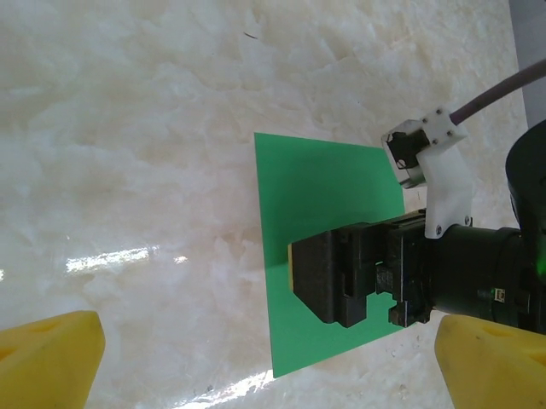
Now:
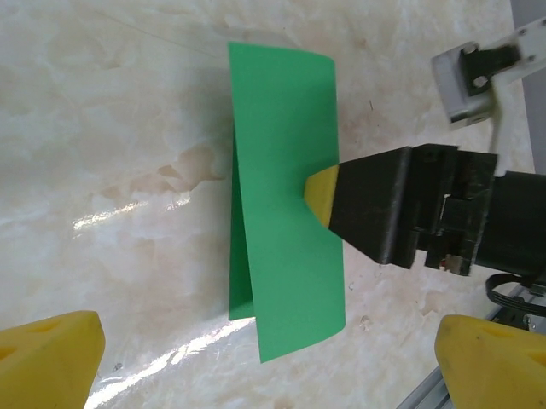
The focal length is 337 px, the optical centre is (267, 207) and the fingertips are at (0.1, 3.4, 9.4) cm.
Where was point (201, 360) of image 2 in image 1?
[271, 397]
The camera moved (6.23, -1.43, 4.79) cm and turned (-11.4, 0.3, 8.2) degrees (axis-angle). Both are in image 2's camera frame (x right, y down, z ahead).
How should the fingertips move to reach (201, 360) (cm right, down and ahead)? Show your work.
Same point in image 1: (271, 397)
Lens distortion: small
Without the rotation = (271, 397) rotated by (11.4, -0.3, -8.2) degrees = (289, 315)
Parallax in x = 289 - 201 = 88 px
Pixels from centre = 289 - 267 = 22 px
Depth = (focal length × move right - pixels from centre × move ahead) / parallax = (337 × 6.23 - 22 × 4.79) / 88 = (2099.51 - 105.38) / 88 = 1994.13 / 88 = 22.7 cm
Right of the camera = (x - centre x) × depth / focal length = (201 - 267) × 22.7 / 337 = -4.4 cm
Down from the camera = (y - centre y) × depth / focal length = (360 - 207) × 22.7 / 337 = 10.3 cm
Offset = (right, down, depth) - fingertips = (-4.4, 10.3, 22.7) - (0.1, 3.4, 9.4) = (-4.5, 6.9, 13.3) cm
If I closed now, would that point be between the fingertips? no
